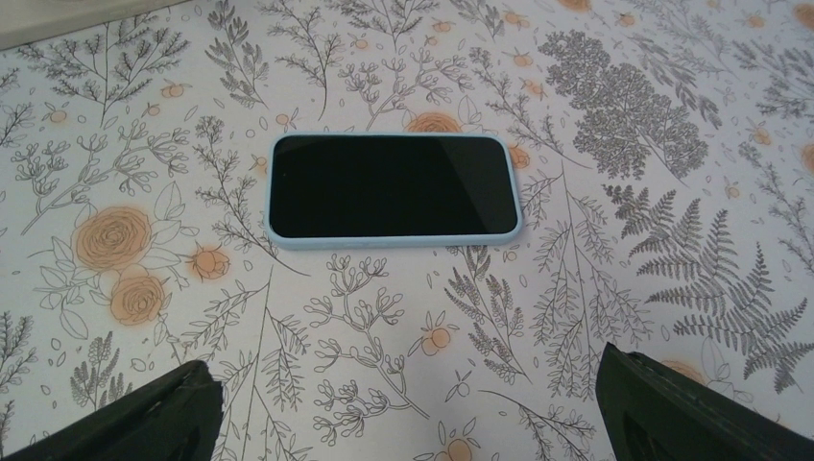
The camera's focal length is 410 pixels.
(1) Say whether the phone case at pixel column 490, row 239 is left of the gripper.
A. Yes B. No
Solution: B
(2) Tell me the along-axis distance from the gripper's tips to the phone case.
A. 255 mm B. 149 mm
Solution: B
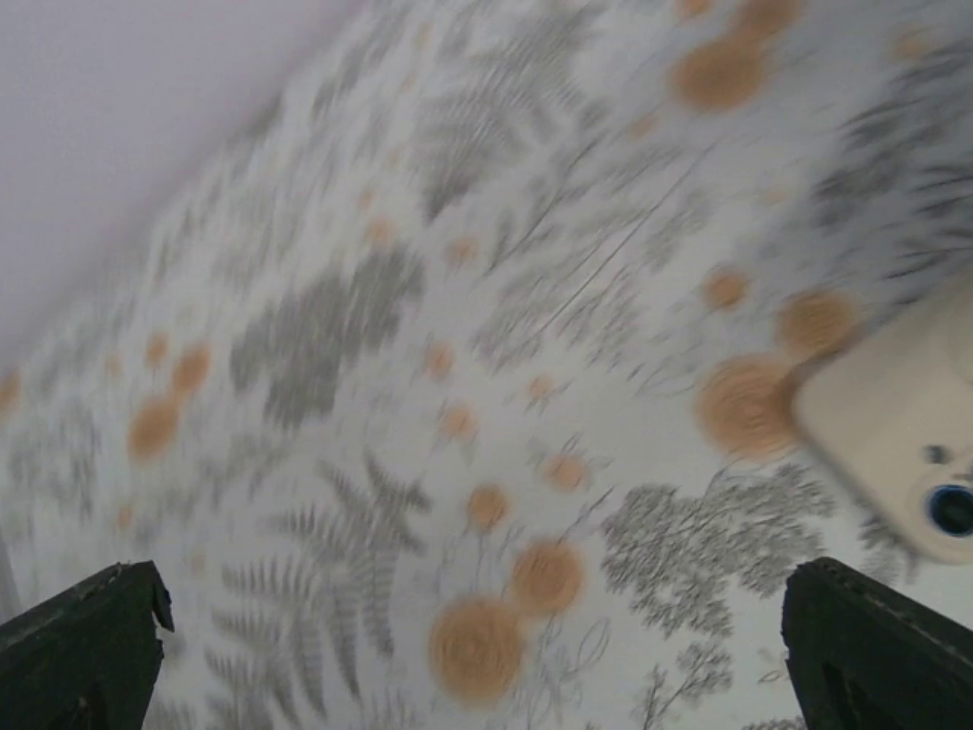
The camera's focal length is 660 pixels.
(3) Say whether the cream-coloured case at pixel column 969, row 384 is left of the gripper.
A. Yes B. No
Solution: B
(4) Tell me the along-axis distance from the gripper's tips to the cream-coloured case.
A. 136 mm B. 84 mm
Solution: A
